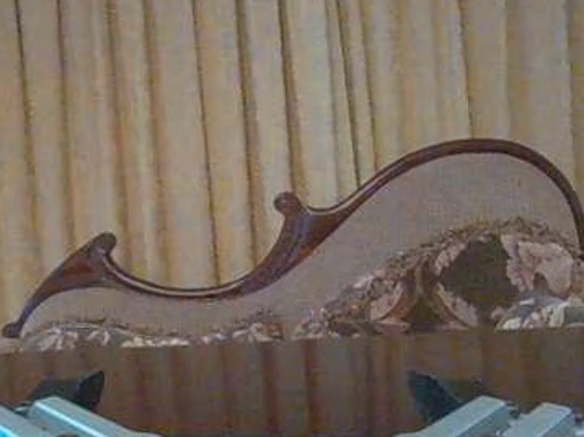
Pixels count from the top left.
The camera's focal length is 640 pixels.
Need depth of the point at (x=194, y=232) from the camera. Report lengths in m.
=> 2.40 meters.
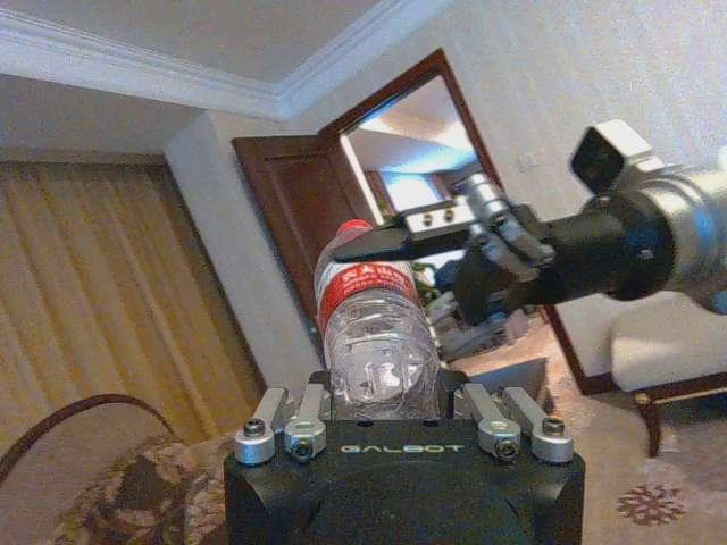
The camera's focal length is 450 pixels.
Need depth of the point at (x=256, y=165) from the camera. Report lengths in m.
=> 2.25 meters.
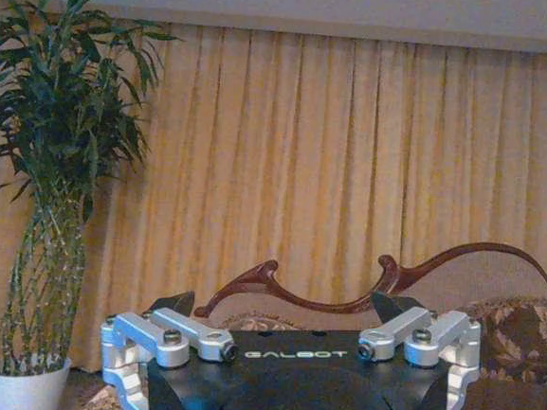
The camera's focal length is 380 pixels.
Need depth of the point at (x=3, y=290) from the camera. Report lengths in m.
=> 2.20 meters.
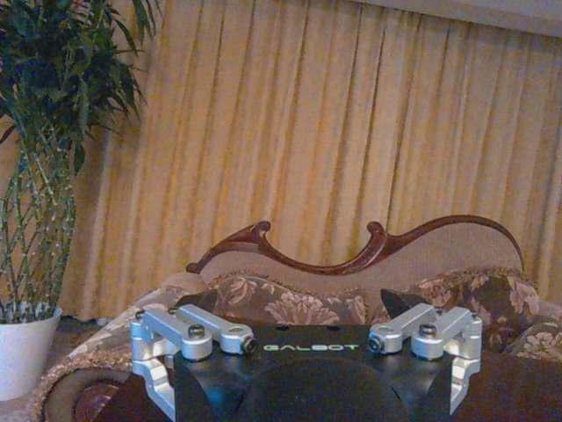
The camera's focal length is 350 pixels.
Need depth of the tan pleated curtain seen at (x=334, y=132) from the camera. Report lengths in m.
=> 2.22 meters.
